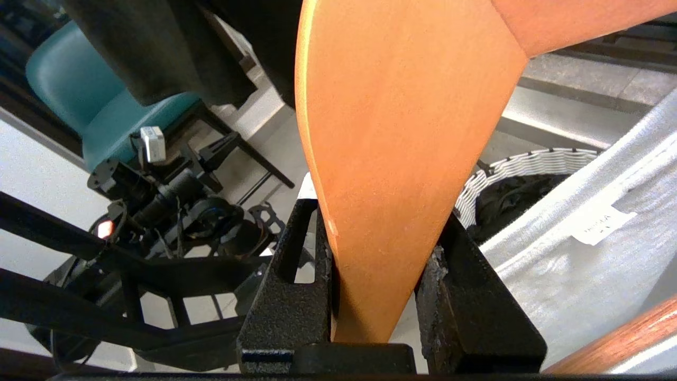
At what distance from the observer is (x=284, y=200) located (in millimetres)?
1496

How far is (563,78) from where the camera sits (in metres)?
0.830

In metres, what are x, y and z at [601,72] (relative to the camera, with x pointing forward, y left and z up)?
(0.789, -0.606, 0.273)

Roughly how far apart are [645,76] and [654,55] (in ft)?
0.161

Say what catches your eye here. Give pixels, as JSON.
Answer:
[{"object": "hanger", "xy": [401, 133]}, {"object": "white garment", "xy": [582, 249]}, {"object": "teal chair", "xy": [105, 105]}]

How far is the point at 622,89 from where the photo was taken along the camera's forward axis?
748 mm

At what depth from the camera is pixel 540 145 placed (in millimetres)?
1023

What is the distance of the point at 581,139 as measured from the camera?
90.1 centimetres

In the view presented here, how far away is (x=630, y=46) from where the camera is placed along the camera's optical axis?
2.399ft

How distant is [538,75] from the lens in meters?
0.867

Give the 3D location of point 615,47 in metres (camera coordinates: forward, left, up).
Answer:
(0.750, -0.605, 0.313)

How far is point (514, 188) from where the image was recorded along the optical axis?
0.726 metres
